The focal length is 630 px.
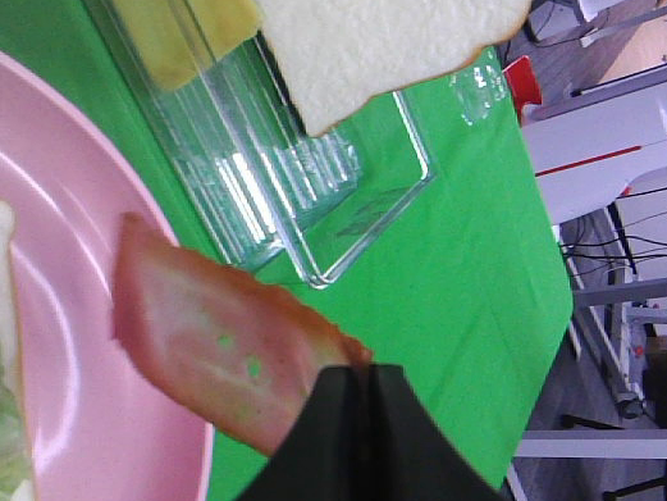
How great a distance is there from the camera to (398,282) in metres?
0.389

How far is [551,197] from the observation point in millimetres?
1768

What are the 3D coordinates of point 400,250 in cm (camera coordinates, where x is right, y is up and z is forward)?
(4.2, 0.0, 39.7)

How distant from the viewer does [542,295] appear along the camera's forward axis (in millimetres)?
581

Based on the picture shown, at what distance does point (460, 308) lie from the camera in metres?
0.447

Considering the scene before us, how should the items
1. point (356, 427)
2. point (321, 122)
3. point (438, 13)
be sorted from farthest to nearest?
point (321, 122), point (438, 13), point (356, 427)

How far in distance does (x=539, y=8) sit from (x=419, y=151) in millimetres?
3004

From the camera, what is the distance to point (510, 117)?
1.963 feet

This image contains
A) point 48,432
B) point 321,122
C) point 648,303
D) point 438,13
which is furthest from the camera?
point 648,303

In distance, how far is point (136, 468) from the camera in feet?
0.695

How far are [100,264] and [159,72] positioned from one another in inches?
3.29

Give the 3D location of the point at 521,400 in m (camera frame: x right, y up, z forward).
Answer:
(0.150, -0.119, 0.501)

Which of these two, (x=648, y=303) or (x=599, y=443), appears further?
(x=648, y=303)

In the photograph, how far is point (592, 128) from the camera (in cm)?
164.4

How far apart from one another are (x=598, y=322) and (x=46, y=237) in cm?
299.5

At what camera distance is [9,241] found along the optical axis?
0.187 metres

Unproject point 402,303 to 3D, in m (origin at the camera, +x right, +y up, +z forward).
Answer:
(0.043, -0.032, 0.387)

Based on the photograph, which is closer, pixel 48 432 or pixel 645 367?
pixel 48 432

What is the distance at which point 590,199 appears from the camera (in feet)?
5.610

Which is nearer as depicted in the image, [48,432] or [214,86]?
[48,432]

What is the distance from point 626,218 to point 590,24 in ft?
3.934

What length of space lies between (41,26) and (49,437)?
142 mm

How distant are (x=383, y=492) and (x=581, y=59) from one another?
157.96 inches
